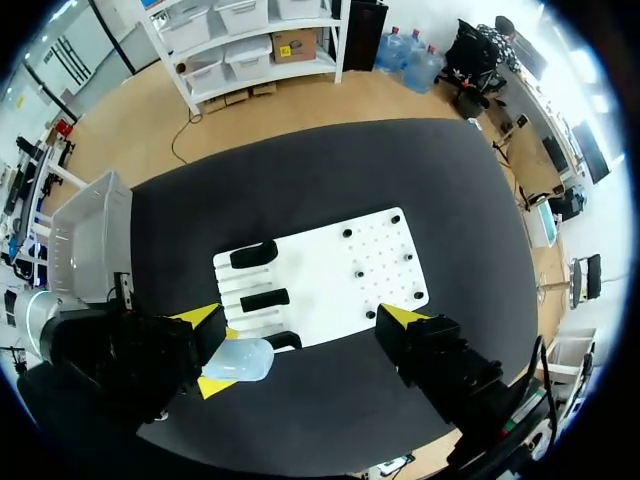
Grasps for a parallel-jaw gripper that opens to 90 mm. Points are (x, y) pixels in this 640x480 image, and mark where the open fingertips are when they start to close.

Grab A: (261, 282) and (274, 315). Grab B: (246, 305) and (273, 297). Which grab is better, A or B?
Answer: A

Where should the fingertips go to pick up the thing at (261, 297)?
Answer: [[263, 284], [270, 314]]

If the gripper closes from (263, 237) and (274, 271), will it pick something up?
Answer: Yes

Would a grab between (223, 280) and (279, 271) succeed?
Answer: No

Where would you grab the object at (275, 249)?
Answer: [[253, 241], [260, 274]]

